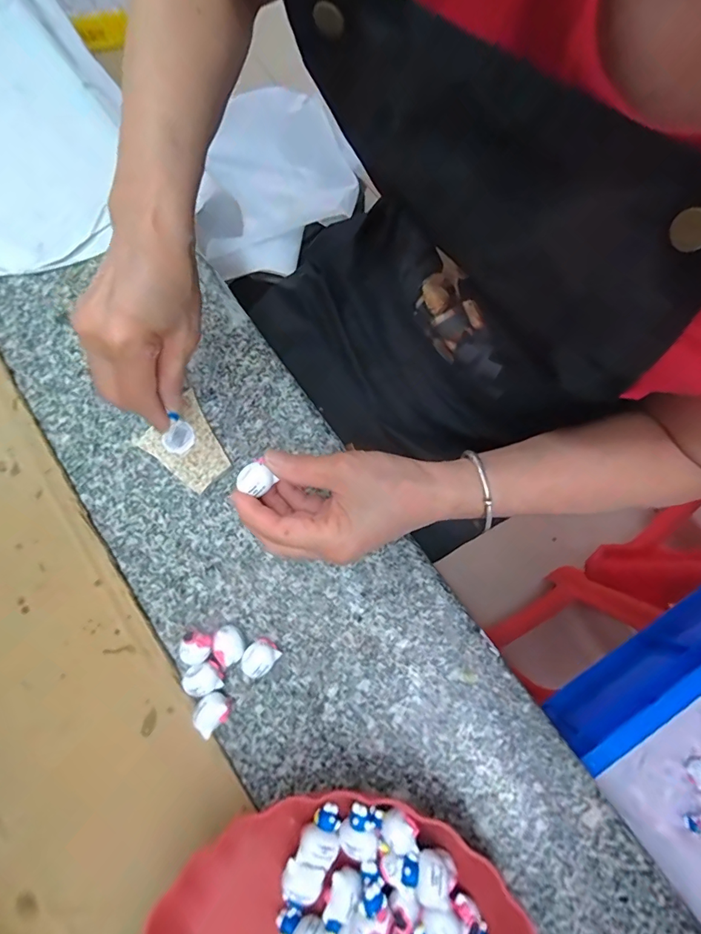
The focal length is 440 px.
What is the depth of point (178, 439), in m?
0.35
